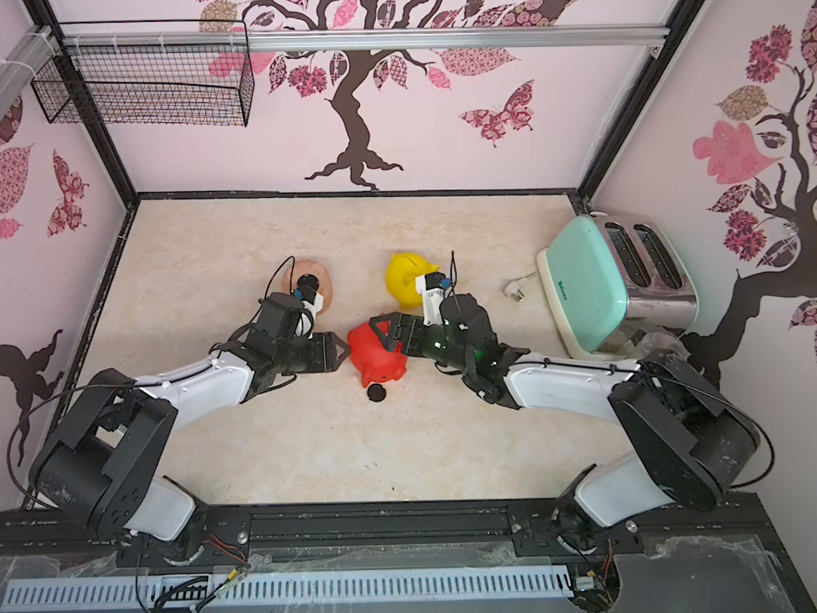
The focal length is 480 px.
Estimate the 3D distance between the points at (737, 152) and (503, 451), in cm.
64.9
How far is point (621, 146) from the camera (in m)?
1.138
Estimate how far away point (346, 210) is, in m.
1.216
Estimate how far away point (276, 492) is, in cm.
79.4
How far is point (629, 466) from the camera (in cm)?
54.2
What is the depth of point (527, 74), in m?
1.050
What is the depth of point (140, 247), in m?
1.123
